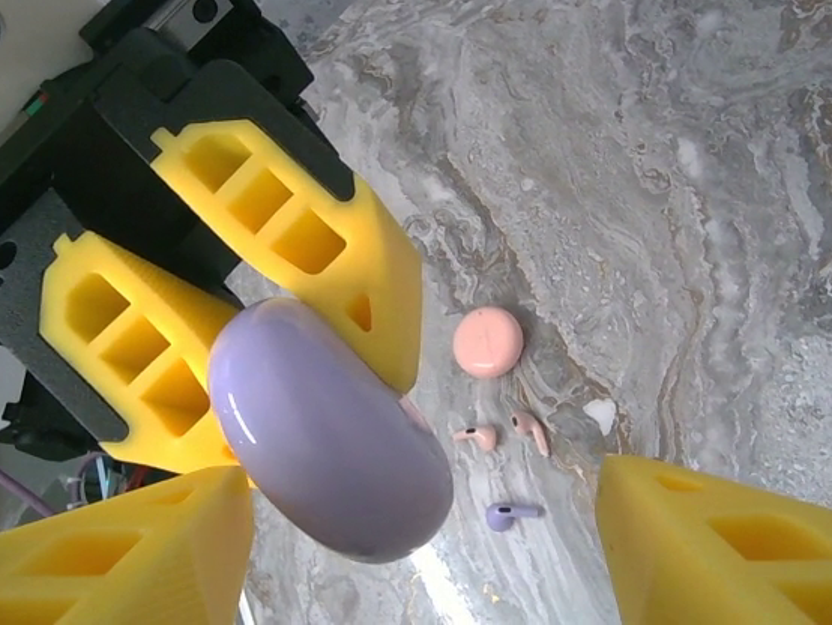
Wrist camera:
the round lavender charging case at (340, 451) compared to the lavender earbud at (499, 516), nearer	The round lavender charging case
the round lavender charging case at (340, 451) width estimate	2.4 cm
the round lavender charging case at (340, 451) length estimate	4.7 cm
